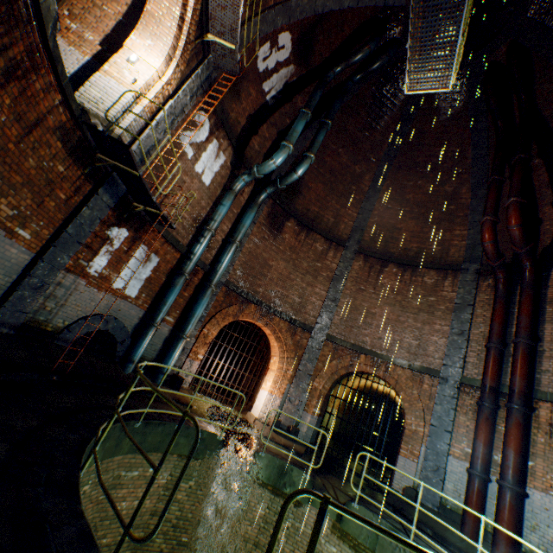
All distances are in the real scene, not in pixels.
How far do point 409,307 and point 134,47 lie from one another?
1349 cm

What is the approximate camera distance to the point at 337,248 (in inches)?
581

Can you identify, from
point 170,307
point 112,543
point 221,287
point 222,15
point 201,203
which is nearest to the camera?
point 112,543

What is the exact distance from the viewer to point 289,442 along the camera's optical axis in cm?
1071

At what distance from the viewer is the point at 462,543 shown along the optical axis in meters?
7.56

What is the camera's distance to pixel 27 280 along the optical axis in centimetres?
589

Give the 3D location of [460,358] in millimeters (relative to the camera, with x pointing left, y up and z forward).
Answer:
(-7061, -3140, 10633)

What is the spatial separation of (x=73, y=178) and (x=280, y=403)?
10.7 metres

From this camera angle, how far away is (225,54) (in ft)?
27.8

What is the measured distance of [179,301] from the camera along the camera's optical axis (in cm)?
1059

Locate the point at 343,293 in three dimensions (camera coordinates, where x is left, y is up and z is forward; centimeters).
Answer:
(-336, -85, 1388)

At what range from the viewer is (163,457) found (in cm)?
250

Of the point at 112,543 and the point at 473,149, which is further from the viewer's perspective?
the point at 473,149

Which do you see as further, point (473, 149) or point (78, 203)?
point (473, 149)

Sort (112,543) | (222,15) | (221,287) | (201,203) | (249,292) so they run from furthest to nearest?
(249,292), (221,287), (201,203), (222,15), (112,543)

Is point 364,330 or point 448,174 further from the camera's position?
point 448,174

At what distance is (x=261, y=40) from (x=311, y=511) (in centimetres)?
1595

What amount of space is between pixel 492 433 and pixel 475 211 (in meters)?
9.42

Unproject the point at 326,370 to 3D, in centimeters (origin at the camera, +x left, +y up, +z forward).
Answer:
(-222, -420, 1238)

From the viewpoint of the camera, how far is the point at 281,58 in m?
11.5

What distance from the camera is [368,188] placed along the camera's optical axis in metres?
15.3

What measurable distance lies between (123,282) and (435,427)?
1182 centimetres

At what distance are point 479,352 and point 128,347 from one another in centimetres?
1263
